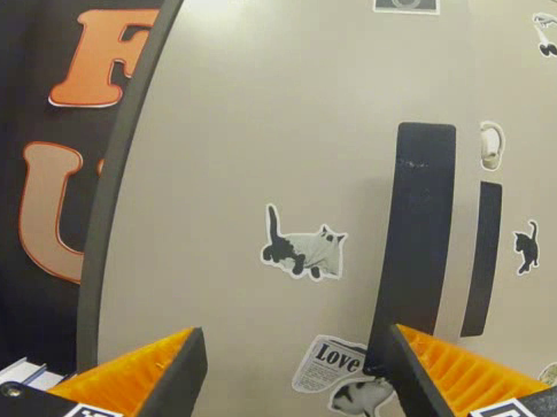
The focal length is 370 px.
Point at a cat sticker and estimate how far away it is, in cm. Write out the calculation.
Pixel: (302, 245)
Opposite edges: (268, 235), (343, 263)
Apparent size = √((343 - 268)² + (263 - 235)²) = 80 px
Physical size ≈ 5.4 cm
Depth = focal length × physical size / apparent size = 370 × 5.4 / 80 = 25.0 cm
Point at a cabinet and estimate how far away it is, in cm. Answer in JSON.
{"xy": [543, 115], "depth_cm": 30.1}
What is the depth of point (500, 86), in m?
0.30
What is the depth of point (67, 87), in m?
0.68
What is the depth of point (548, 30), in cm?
33.8
